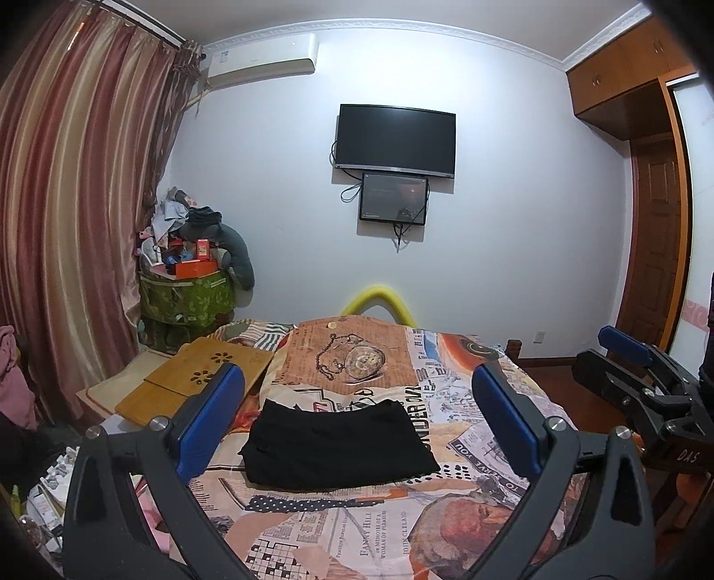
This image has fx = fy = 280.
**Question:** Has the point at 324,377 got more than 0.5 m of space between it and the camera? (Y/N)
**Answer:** Y

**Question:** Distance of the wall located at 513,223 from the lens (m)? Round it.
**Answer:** 1.6

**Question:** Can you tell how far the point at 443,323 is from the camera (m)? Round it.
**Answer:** 1.8

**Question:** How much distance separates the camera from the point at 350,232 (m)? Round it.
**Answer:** 1.7

